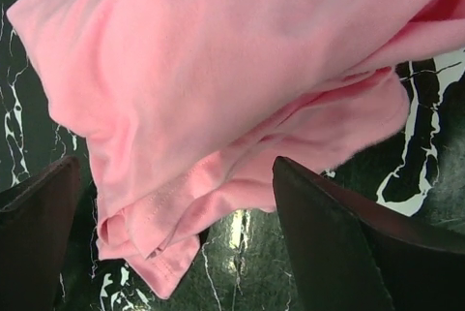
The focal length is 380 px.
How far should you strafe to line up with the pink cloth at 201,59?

right: 11mm

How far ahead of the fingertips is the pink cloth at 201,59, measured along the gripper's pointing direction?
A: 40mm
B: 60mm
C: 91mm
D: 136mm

A

